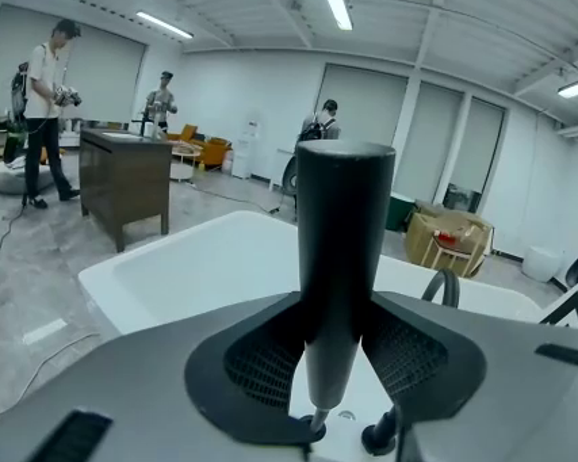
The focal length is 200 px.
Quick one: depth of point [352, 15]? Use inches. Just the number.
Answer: 69.6
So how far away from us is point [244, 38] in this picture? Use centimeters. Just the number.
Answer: 321.4
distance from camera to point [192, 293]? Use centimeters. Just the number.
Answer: 70.7
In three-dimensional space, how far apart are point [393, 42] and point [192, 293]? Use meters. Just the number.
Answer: 3.898
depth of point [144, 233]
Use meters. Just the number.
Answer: 1.622
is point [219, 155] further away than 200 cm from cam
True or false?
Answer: true
